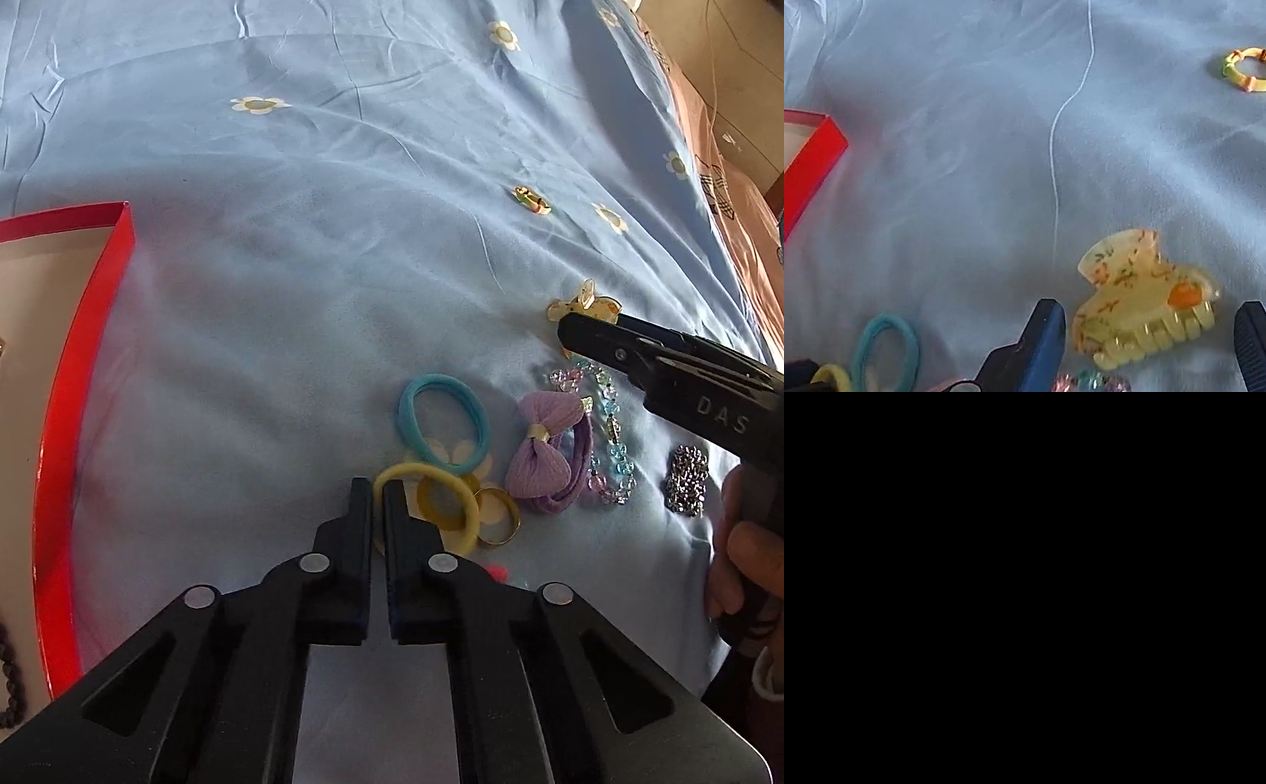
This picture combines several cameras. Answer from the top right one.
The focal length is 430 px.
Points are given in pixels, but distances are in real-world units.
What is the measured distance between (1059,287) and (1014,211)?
0.04 metres

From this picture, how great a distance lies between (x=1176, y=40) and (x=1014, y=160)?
0.10 meters

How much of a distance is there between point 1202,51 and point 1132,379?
150 millimetres

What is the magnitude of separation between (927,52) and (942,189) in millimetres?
134

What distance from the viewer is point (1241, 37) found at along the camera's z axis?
7.15 inches

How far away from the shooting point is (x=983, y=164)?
194mm

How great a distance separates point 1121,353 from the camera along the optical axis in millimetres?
111

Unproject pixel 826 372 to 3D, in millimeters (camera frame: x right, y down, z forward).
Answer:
(-90, 72, 161)

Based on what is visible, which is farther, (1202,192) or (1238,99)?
(1238,99)

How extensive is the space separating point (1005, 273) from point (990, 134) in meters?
0.07

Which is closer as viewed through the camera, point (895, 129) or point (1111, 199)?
point (1111, 199)

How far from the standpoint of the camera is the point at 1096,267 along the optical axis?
11.9cm

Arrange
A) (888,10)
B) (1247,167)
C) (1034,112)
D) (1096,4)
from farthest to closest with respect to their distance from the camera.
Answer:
(888,10) > (1096,4) > (1034,112) > (1247,167)

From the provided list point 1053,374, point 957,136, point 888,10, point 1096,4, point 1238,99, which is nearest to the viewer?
point 1053,374

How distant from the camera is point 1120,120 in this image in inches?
6.66

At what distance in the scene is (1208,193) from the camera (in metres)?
0.13

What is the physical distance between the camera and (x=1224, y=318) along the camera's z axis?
4.41 inches

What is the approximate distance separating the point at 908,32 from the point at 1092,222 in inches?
10.25

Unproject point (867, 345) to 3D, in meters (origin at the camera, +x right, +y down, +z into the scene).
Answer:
(-0.070, 0.061, 0.167)

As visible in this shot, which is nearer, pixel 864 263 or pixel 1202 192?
pixel 1202 192

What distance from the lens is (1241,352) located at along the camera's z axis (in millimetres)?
98

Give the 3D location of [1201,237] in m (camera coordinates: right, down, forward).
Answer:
(0.055, 0.013, 0.126)

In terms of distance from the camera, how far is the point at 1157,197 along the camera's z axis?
0.14 metres
